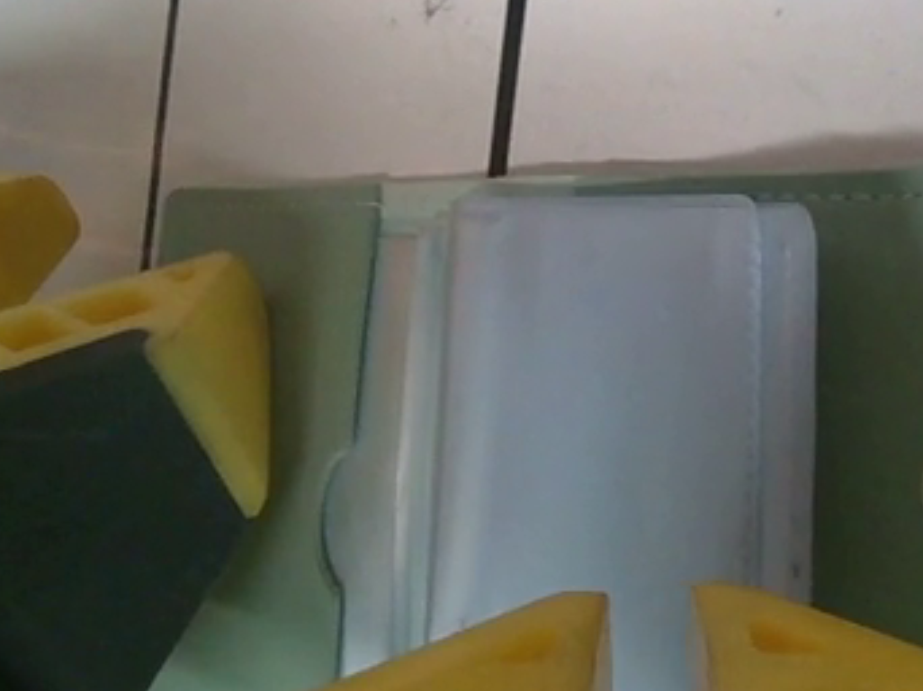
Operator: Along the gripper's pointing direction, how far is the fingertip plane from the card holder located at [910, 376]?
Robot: 2.5 centimeters
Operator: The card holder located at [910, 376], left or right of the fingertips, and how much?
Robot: Right 2.7 centimeters
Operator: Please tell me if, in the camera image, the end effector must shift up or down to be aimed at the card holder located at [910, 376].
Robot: Up
